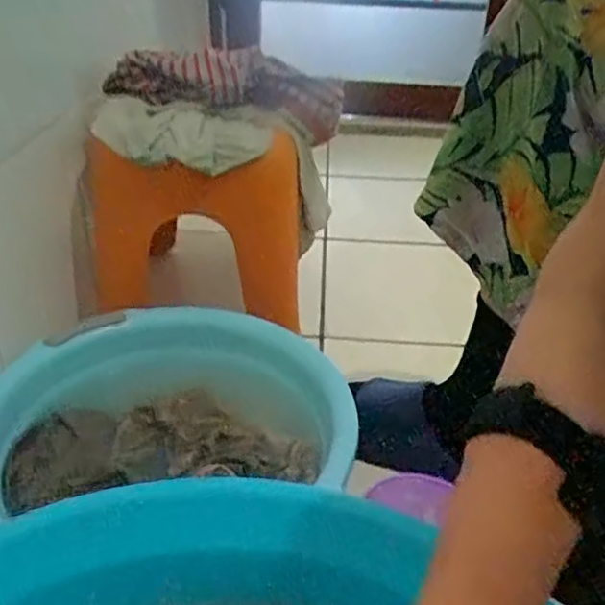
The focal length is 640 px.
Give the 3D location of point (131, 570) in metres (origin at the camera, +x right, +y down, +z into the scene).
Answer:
(-0.107, 0.168, 0.399)

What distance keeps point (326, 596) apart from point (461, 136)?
0.356 metres

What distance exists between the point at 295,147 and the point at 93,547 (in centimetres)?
46.9

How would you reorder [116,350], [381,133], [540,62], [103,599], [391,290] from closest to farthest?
[103,599] → [540,62] → [116,350] → [391,290] → [381,133]

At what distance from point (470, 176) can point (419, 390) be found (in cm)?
24.9

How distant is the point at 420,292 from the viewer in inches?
42.16

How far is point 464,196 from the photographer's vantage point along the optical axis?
53.5cm

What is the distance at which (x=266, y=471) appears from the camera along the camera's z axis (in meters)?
0.573

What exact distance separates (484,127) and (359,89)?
0.896 metres

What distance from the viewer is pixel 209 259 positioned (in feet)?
3.742

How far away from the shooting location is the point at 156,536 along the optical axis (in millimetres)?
405

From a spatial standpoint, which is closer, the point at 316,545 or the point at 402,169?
the point at 316,545

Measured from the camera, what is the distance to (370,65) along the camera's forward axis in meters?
1.317

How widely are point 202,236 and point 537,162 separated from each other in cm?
67.2

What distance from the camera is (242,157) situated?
0.647 metres

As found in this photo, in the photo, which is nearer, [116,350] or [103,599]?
[103,599]

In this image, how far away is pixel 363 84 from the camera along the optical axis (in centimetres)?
133.9

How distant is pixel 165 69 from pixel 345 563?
1.716 ft

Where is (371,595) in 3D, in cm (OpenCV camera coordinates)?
(4.4, 18.6, 40.6)

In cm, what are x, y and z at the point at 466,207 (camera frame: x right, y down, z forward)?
(13.8, -8.0, 54.1)

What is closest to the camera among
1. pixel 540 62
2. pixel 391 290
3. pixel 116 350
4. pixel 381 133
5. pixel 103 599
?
pixel 103 599

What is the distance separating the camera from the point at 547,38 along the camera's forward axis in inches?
17.22

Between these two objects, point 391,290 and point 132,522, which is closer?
point 132,522
